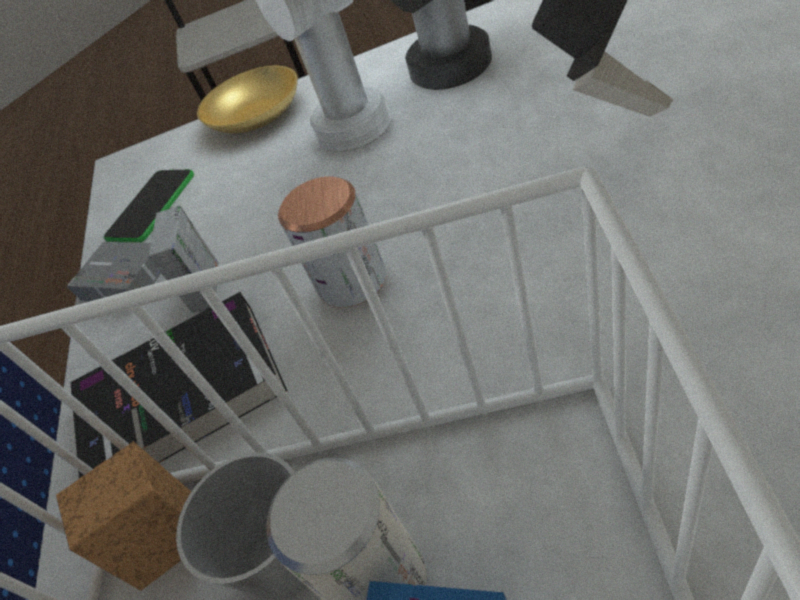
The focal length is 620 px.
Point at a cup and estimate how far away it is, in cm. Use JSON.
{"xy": [236, 527], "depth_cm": 45.3}
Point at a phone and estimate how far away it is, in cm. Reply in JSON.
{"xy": [148, 205], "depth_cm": 82.4}
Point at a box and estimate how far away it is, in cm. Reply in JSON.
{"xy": [180, 252], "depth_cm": 61.5}
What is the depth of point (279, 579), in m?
0.400
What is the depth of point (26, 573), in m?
0.992
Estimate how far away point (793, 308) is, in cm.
48.4
